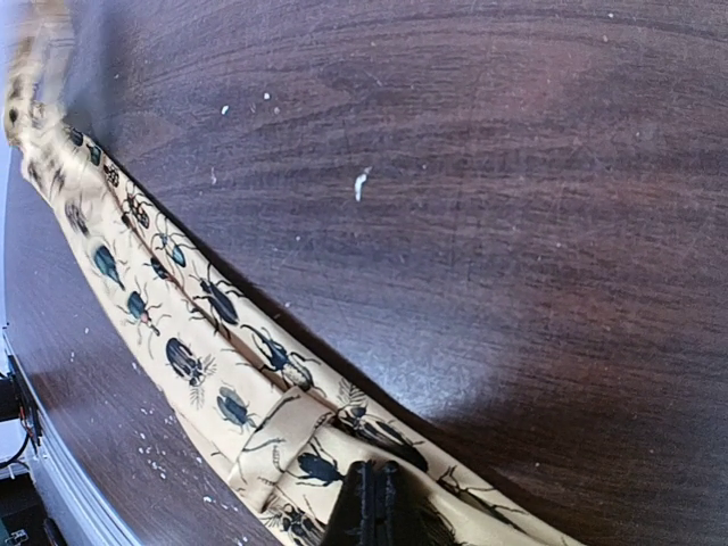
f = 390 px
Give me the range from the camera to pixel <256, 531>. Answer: 127 mm
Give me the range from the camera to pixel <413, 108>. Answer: 89 mm
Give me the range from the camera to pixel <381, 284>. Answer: 96 mm
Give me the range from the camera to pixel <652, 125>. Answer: 62 mm
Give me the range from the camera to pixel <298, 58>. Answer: 107 mm
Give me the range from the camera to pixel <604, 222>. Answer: 69 mm
